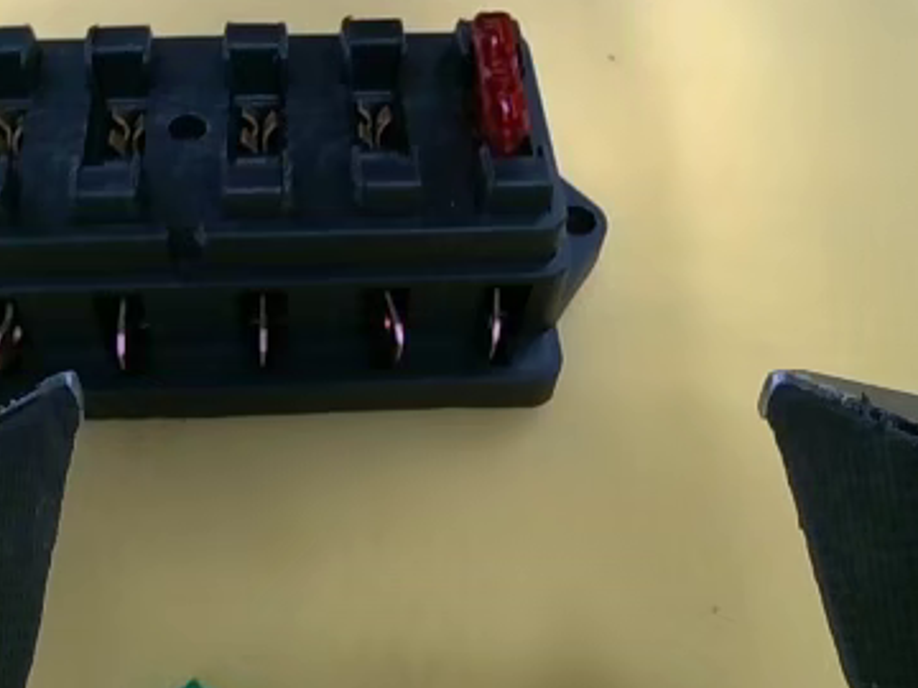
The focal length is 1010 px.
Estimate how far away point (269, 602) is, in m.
0.12
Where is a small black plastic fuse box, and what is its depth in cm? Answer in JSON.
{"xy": [253, 220], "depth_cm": 11.9}
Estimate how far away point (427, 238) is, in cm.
11.8
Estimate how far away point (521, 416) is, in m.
0.13
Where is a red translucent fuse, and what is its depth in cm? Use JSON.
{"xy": [495, 36], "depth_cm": 12.7}
